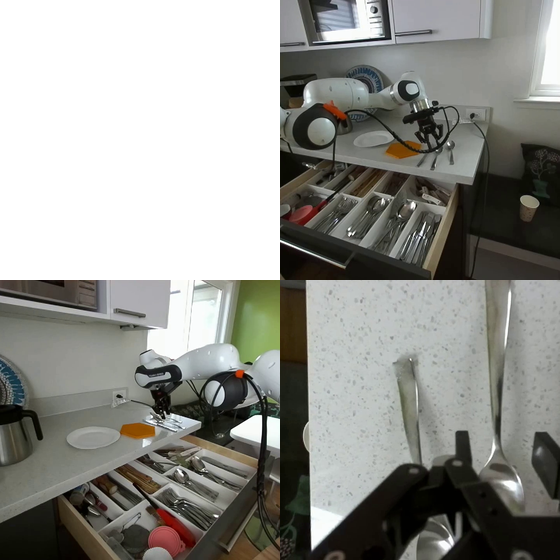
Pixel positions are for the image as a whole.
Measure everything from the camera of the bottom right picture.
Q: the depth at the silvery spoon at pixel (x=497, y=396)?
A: 20.2 cm
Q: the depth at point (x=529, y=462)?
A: 20.7 cm
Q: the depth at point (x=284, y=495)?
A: 77.3 cm
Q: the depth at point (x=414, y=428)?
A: 23.7 cm
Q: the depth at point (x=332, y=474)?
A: 28.8 cm
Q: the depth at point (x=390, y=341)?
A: 23.4 cm
